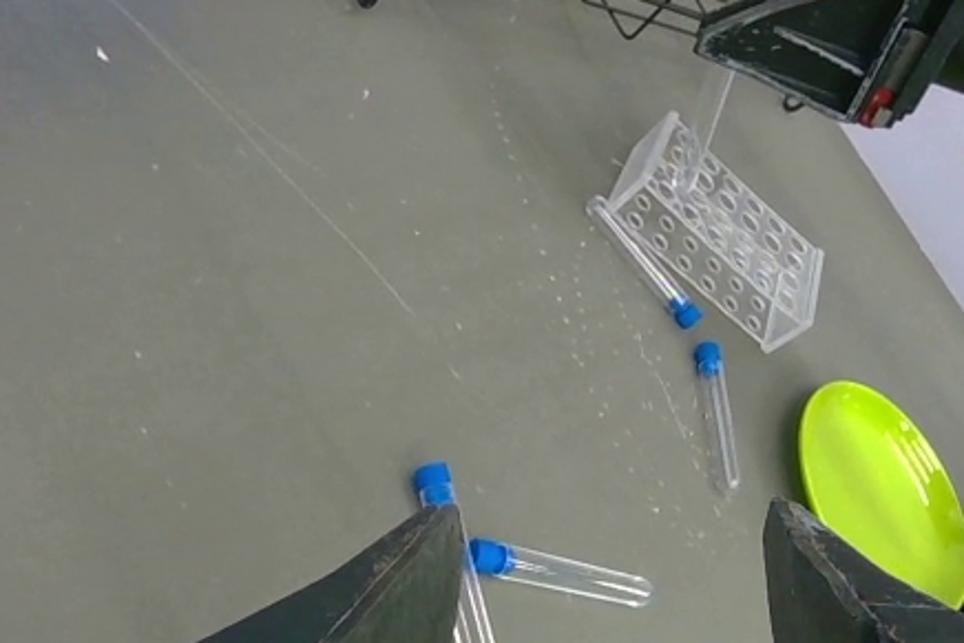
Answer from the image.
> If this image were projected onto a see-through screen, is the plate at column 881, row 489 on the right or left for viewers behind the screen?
left
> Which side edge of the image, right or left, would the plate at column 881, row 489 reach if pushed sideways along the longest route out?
left
